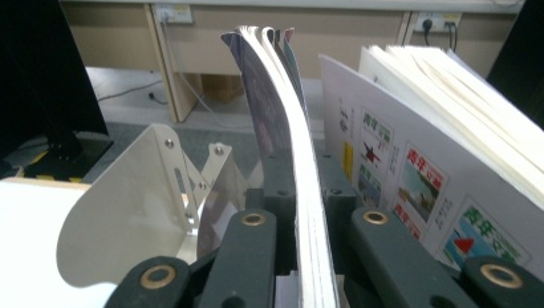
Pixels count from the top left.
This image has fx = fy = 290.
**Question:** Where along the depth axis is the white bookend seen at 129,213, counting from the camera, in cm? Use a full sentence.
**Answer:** The white bookend seen at 129,213 lies at roughly 25.3 centimeters from the camera.

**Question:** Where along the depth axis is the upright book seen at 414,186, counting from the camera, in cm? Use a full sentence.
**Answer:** The upright book seen at 414,186 lies at roughly 13.0 centimeters from the camera.

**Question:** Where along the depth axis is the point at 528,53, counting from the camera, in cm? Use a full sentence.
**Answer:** The point at 528,53 lies at roughly 100.7 centimeters from the camera.

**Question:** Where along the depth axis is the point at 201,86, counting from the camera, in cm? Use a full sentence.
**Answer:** The point at 201,86 lies at roughly 190.3 centimeters from the camera.

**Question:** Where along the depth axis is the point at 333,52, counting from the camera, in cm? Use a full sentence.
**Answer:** The point at 333,52 lies at roughly 139.5 centimeters from the camera.

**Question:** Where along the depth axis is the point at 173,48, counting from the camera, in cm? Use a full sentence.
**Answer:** The point at 173,48 lies at roughly 147.6 centimeters from the camera.

